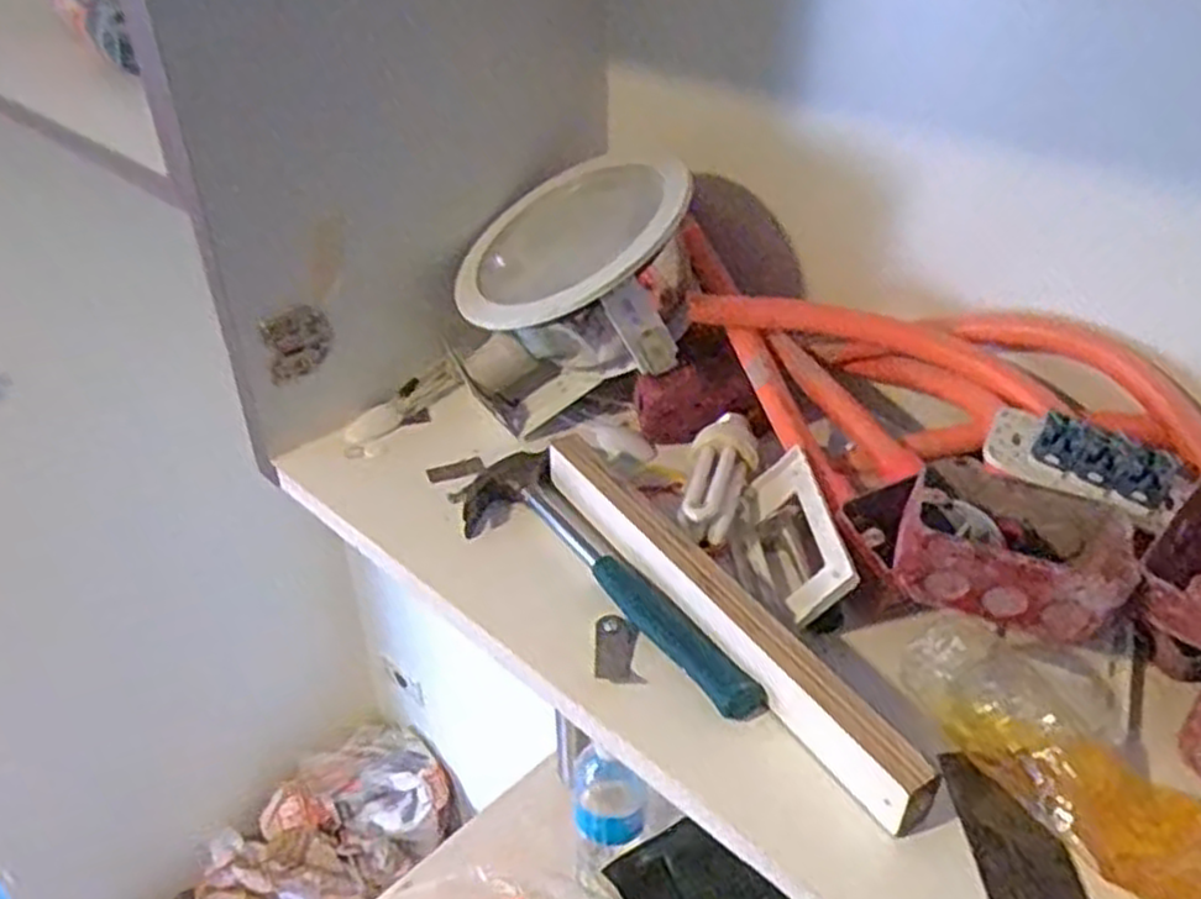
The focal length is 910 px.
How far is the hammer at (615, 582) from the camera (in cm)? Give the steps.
Opposite edges: (498, 461), (734, 720)
Physical size parallel to the image plane ≈ 21.0 cm
Size in pixels = √((734 - 498)² + (720 - 461)²) = 350 px
Distance = focal length × physical size / size in pixels = 910 × 21.0 / 350 = 54.6 cm
